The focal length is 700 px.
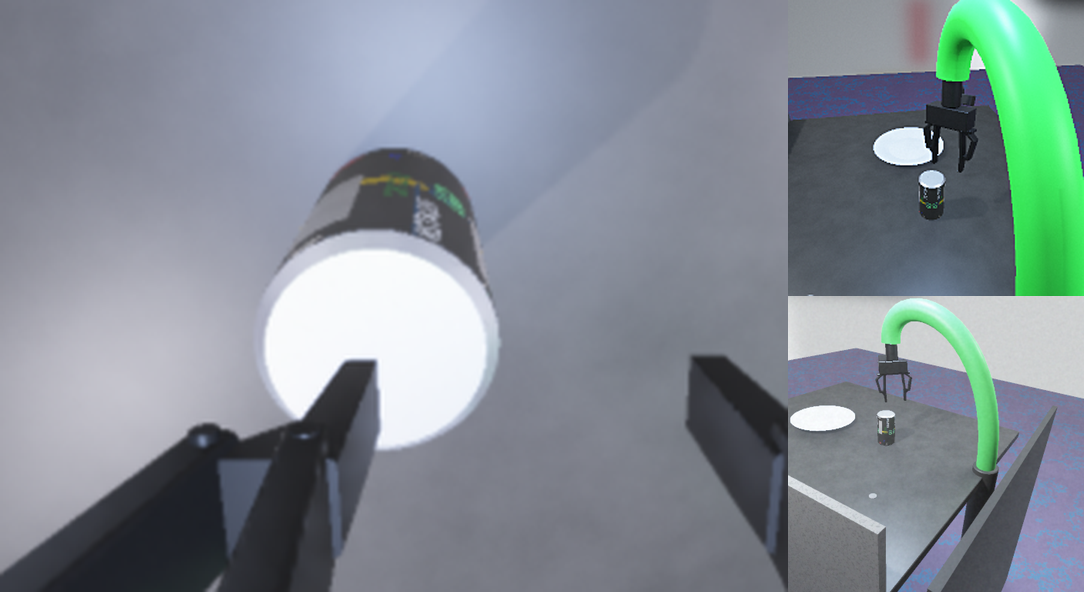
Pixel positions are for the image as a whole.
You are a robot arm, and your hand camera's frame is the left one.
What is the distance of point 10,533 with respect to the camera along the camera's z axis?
0.372 meters

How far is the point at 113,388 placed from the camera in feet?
1.109

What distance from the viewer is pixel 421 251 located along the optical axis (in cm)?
17.8

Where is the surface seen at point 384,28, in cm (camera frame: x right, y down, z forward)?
(-0.3, -10.4, 27.1)

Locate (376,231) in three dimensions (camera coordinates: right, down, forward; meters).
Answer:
(-0.004, -0.017, 0.179)

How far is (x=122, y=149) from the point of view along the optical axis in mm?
295

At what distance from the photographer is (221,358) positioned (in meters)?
0.330

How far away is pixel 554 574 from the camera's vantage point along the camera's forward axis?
0.372 m

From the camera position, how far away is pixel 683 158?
0.283 m

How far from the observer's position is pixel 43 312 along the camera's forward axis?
0.325 meters
